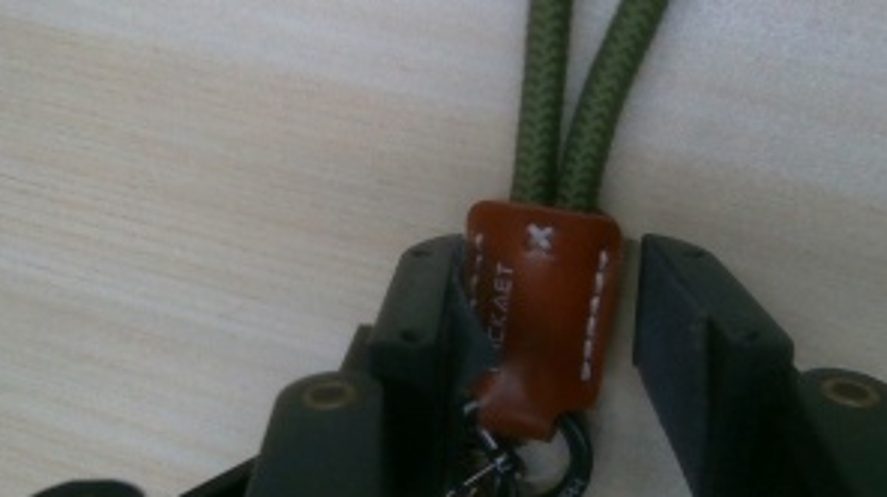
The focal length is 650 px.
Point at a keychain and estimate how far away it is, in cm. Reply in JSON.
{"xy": [540, 273], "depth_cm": 9.0}
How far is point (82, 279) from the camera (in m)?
0.133
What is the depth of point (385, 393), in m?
0.071
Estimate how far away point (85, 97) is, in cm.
12.8
